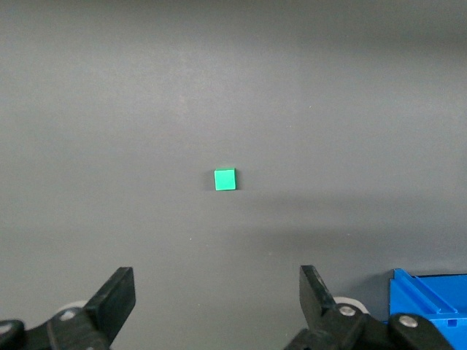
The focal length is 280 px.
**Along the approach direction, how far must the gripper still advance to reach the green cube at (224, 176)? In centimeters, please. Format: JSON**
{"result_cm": 36.1}

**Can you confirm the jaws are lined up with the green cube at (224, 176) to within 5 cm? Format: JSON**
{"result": true}

